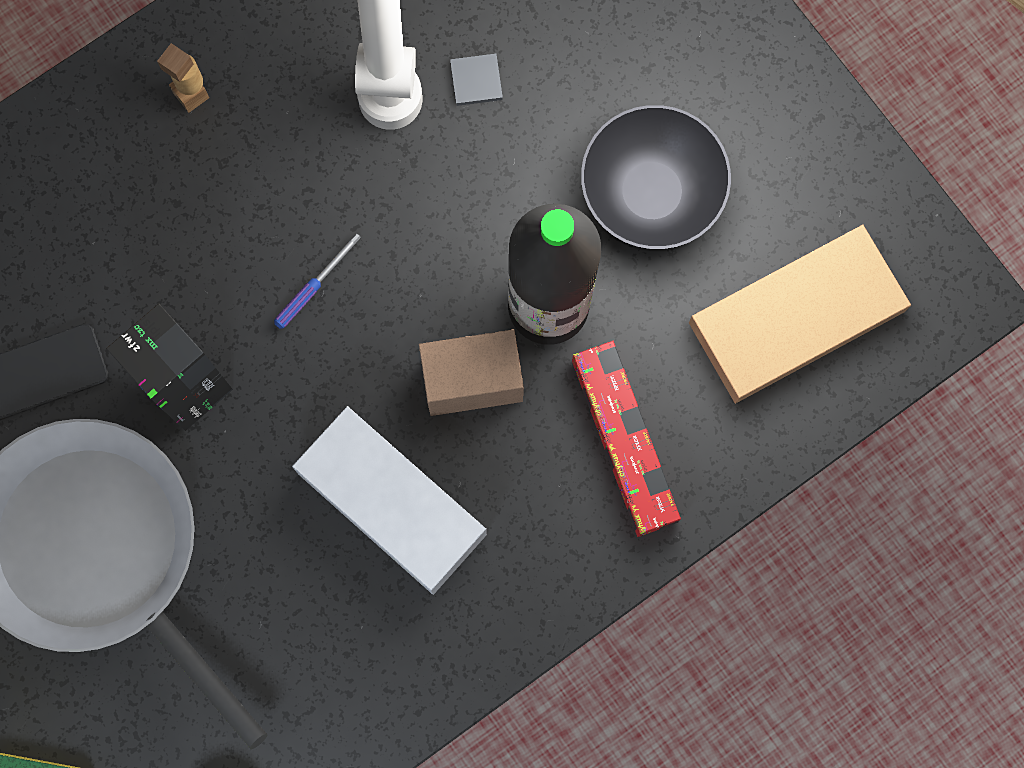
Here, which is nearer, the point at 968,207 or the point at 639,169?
the point at 639,169

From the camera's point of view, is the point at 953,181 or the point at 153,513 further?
the point at 953,181

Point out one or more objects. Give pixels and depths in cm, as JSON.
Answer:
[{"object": "screwdriver", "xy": [310, 288], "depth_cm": 190.2}, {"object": "tile", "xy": [476, 79], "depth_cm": 195.4}]

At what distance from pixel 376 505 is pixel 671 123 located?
1.712 feet

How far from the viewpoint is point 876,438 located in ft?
8.53

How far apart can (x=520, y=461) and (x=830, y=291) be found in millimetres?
375

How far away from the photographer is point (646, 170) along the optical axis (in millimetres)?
1940

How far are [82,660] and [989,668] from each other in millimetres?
1332

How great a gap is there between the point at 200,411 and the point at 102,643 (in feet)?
0.85

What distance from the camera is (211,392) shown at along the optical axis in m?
1.84

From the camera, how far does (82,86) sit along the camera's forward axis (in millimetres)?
1958

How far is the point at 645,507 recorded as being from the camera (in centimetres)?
183.8

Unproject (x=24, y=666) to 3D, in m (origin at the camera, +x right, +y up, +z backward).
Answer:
(-0.505, -0.293, -1.839)

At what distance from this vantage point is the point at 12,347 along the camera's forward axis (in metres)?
1.90

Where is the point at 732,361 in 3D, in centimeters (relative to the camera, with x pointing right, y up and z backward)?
(23.2, 2.4, -186.9)

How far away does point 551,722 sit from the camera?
8.272 ft

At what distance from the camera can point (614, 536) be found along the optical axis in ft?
6.13

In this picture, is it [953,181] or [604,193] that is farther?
[953,181]
